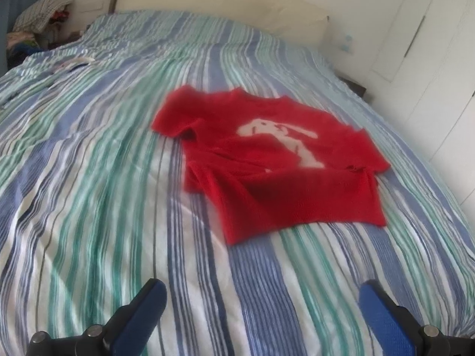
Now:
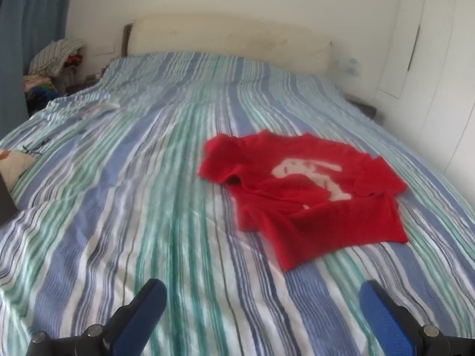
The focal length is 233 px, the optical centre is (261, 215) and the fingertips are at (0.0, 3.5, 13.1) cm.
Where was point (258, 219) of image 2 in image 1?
[203, 177]
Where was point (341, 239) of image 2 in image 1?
[307, 213]
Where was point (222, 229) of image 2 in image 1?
[164, 188]
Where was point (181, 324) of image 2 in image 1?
[97, 304]
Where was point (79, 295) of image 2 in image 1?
[4, 262]
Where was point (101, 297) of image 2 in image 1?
[23, 264]
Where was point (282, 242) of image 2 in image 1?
[230, 208]
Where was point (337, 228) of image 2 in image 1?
[303, 199]
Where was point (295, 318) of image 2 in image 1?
[233, 308]
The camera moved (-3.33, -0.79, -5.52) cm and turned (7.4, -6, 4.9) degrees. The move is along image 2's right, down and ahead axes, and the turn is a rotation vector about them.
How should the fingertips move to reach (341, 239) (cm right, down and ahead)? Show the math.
Match in image 1: (307, 213)
Lens distortion: small
With the camera's turn undone = (307, 213) rotated by (-7.4, 6, -4.9) degrees = (334, 238)
Shift in x = 334 - 341 = -7 px, too small to triangulate
Estimated depth ≈ 34.1 cm
Right of the camera ≈ 12.4 cm
Down from the camera ≈ 3.8 cm
Offset = (right, down, depth) - fingertips = (12.4, 3.8, 34.1) - (0.0, 3.5, 13.1) = (12.4, 0.3, 21.0) cm
Would the fingertips close on that exact spot? no
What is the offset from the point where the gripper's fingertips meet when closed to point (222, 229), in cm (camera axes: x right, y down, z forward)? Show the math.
Match in image 1: (164, 188)
Lens distortion: too large to triangulate
Estimated depth ≈ 31.9 cm
Right of the camera = (x - centre x) * depth / focal length = (222 - 261) * 31.9 / 233 = -5.3 cm
Down from the camera = (y - centre y) * depth / focal length = (229 - 215) * 31.9 / 233 = 1.9 cm
Offset = (right, down, depth) - fingertips = (-5.3, 1.9, 31.9) - (0.0, 3.5, 13.1) = (-5.3, -1.6, 18.8) cm
Would the fingertips close on that exact spot? no
